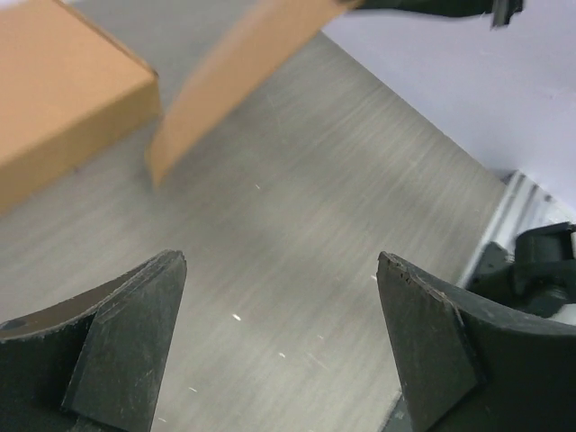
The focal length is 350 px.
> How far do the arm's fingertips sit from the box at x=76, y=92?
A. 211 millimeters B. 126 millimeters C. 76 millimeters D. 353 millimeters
D
